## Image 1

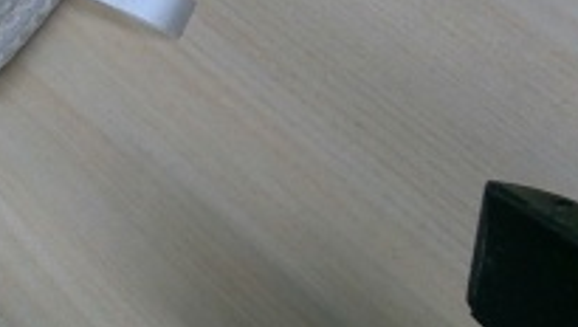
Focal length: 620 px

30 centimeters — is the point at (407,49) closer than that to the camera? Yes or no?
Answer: Yes
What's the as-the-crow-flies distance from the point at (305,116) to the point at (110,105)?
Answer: About 4.7 centimeters
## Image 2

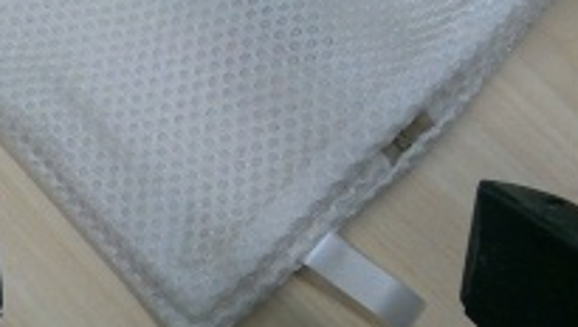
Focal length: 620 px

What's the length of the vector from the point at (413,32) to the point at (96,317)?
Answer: About 11.5 centimeters
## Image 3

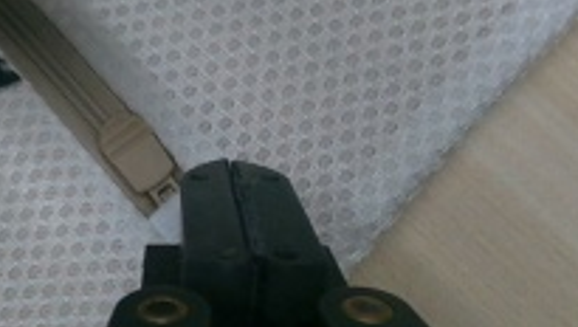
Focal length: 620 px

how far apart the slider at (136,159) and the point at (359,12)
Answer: About 5.8 centimeters
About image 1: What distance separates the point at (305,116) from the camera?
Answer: About 14.6 centimeters
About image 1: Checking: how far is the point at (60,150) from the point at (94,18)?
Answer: About 3.5 centimeters
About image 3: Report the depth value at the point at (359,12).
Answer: About 13.9 centimeters
